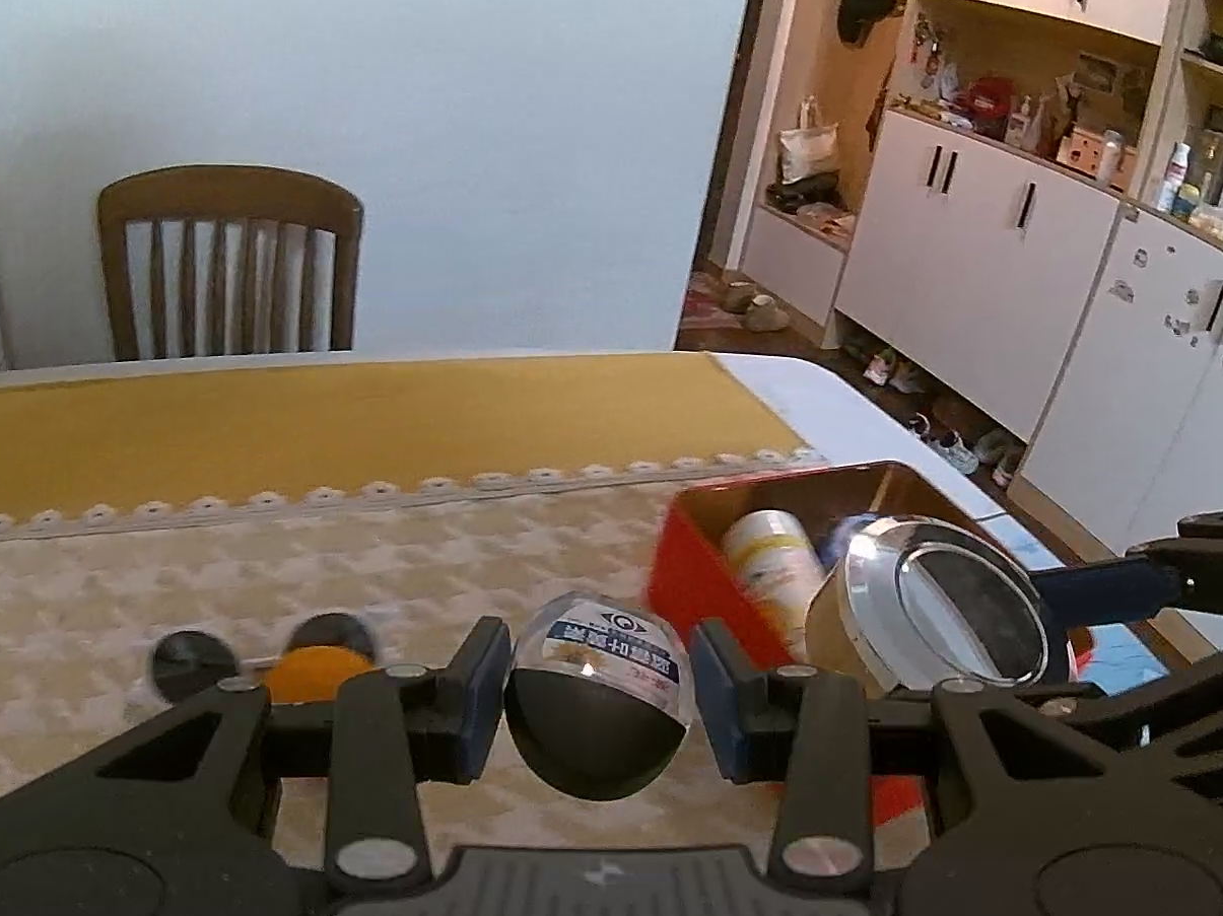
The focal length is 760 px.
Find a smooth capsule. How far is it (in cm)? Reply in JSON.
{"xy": [597, 696], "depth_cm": 13.6}
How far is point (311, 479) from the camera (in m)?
0.440
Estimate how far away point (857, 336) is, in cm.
274.7
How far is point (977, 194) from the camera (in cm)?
205.6
